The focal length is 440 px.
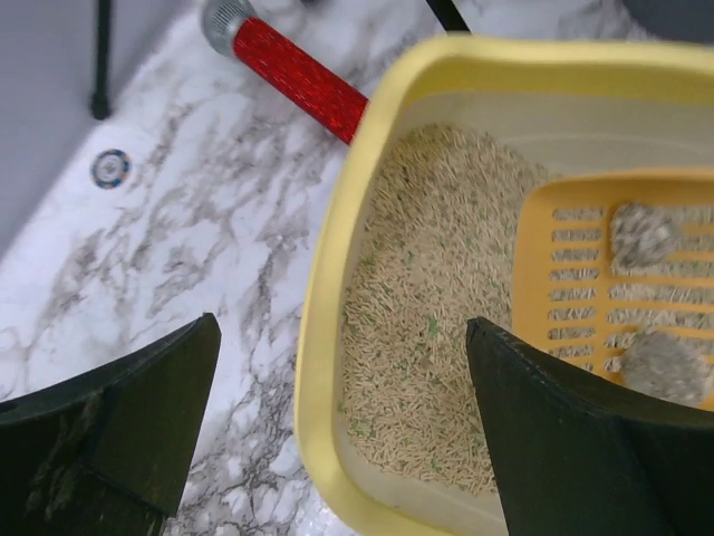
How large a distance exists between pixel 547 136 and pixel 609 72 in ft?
0.331

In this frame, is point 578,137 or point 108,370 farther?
point 578,137

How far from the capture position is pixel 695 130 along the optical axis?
0.265 m

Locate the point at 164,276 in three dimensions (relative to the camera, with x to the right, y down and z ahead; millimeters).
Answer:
(-171, 3, 382)

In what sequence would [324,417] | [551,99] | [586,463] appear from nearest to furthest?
[586,463], [324,417], [551,99]

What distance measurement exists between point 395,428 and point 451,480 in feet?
0.161

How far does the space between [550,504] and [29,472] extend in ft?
0.299

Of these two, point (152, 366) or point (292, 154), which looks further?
point (292, 154)

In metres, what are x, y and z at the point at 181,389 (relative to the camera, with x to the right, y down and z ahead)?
(-0.049, 0.032, 0.118)

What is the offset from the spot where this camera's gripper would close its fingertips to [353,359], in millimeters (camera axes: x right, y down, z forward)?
(2, 40, 152)

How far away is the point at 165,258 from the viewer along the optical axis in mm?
385

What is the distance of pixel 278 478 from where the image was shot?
0.331 meters

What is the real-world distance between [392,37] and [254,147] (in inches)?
6.16

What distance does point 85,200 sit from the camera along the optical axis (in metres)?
0.413

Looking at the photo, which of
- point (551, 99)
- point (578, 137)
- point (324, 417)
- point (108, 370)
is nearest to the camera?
point (108, 370)

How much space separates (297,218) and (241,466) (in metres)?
0.202

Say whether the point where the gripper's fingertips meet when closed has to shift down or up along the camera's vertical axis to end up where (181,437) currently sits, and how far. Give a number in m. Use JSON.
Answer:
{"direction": "down", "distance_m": 0.026}

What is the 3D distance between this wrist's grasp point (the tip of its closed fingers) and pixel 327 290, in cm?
4.8

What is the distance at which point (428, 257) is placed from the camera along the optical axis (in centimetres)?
31.7

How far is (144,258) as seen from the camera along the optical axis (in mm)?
389

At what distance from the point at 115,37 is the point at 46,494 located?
0.463 m

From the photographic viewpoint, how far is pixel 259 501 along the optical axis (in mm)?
330

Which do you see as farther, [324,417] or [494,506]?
[494,506]

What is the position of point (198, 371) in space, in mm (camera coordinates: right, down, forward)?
(-49, 29, 130)

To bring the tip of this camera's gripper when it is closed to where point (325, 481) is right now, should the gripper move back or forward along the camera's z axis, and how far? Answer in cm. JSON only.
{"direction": "forward", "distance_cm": 3.1}

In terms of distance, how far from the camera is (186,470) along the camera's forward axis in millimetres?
123

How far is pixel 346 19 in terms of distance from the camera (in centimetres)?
39.8
